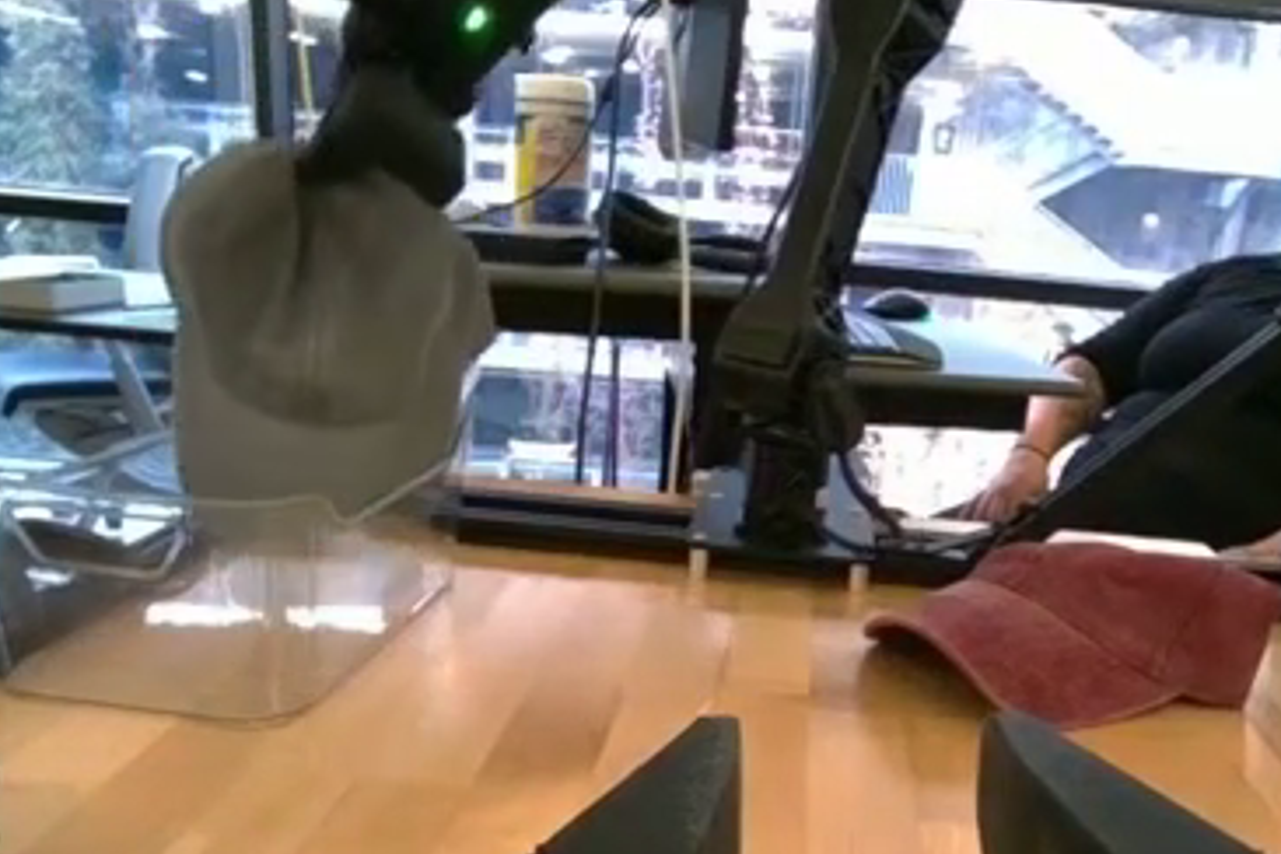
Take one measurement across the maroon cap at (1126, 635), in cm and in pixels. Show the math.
Real span: about 21.8 cm
Opposite edges: (873, 635), (1268, 635)
Span in the image = 1268 - 873 = 395 px
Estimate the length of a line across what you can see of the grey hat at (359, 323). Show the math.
Real span: about 15.8 cm
Opposite edges: (180, 334), (491, 316)
Span in the image = sqrt((491 - 180)^2 + (334 - 316)^2) = 312 px
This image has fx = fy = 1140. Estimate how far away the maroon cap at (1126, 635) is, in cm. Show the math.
Distance = focal length * real span / span in the image = 1140 * 21.8 / 395 = 62.9 cm
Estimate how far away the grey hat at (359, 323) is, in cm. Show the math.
Distance = focal length * real span / span in the image = 1140 * 15.8 / 312 = 57.7 cm
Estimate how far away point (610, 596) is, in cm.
70.5
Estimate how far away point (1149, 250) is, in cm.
330.4
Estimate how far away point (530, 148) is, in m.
1.54
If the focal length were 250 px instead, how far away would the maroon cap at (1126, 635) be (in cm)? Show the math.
Distance = focal length * real span / span in the image = 250 * 21.8 / 395 = 13.8 cm
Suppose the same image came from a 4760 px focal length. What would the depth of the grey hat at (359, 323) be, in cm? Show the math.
Distance = focal length * real span / span in the image = 4760 * 15.8 / 312 = 241.1 cm
